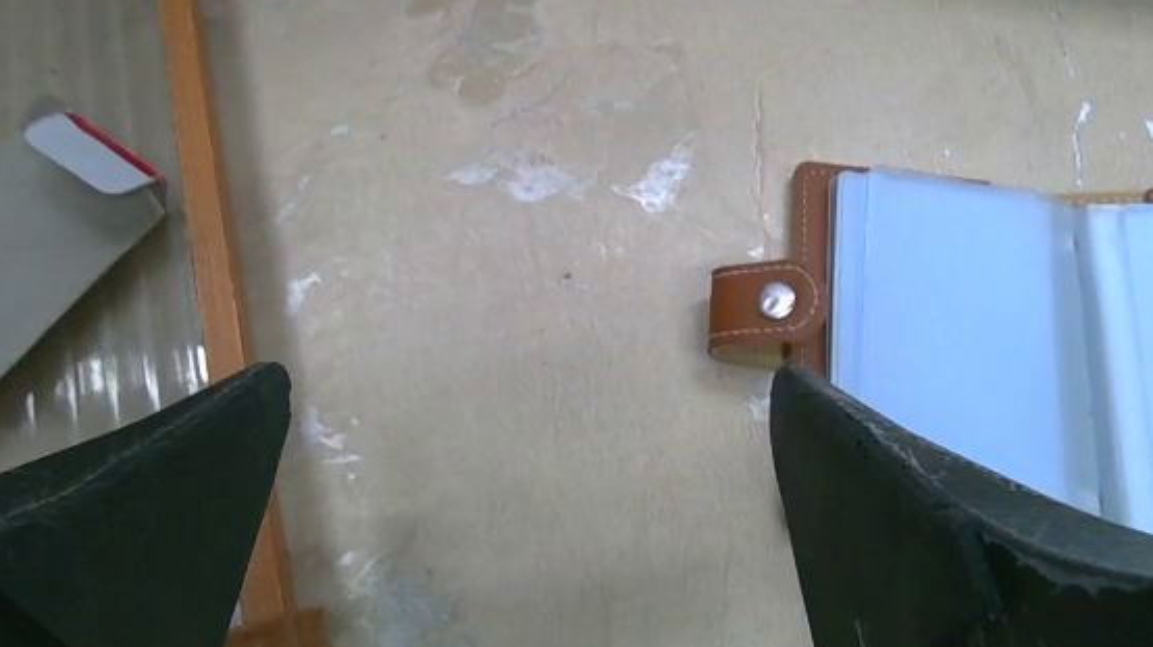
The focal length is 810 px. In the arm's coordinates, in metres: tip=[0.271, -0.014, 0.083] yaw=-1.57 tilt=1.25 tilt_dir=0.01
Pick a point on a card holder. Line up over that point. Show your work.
Card holder: at (1022, 350)
Where the gripper would land: (542, 454)
Offset right in the image ≈ 0.127 m
Offset up in the image ≈ 0.026 m
Image right, in the arm's axes = (cos(yaw), sin(yaw)) = (cos(-1.57), sin(-1.57)) = (0.001, -1.000)
Image up, in the arm's axes = (-sin(yaw), cos(yaw)) = (1.000, 0.001)
Move = offset right × image right + offset up × image up = 0.127 × (0.001, -1.000) + 0.026 × (1.000, 0.001) = (0.026, -0.127) m
Target = tip + move = (0.271, -0.014) + (0.026, -0.127) = (0.297, -0.141) m
Length of the move = √(0.026² + (-0.127)²) = 0.130 m
Lined up already (within 0.02 m)? 0.130 ≥ 0.02, so no
